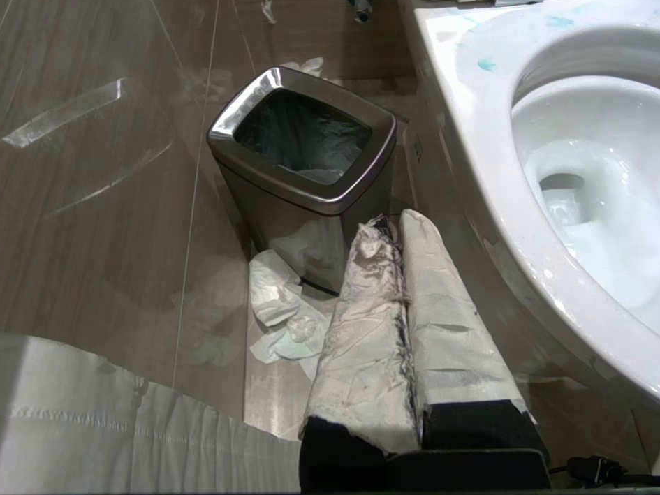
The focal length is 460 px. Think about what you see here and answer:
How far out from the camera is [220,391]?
0.661 metres

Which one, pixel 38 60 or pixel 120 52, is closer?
pixel 38 60

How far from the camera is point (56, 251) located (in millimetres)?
332

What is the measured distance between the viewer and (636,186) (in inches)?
22.91

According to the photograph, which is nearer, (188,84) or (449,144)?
(449,144)

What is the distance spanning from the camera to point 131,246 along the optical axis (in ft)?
1.446

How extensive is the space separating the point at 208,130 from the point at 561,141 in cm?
49.4

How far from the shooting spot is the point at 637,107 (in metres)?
0.565

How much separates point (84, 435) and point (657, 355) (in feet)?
1.285

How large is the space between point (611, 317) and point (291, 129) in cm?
54.7

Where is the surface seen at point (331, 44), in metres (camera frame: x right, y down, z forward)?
(0.004, -0.465, 1.043)

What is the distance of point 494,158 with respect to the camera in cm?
43.4

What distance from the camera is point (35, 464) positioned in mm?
162

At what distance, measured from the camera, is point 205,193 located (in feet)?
2.224

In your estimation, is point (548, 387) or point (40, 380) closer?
point (40, 380)

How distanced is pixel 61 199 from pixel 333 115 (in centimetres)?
42.9

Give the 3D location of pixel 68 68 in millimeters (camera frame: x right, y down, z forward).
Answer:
(-205, -140, 365)

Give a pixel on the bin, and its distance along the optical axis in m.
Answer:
(305, 154), 0.801 m
